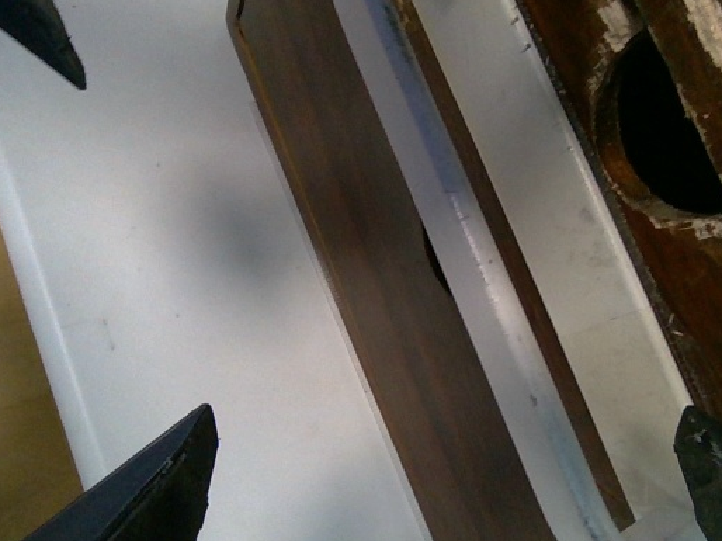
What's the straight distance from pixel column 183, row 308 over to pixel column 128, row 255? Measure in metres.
around 0.034 m
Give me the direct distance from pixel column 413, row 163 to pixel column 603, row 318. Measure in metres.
around 0.057 m
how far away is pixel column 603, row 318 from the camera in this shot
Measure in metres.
around 0.128 m
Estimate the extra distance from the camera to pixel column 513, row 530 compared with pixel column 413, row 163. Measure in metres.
around 0.069 m
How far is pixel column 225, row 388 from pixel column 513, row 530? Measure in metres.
around 0.137 m
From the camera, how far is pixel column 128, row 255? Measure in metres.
around 0.258 m
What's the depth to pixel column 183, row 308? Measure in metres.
around 0.259 m
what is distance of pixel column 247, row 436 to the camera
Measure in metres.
around 0.251 m
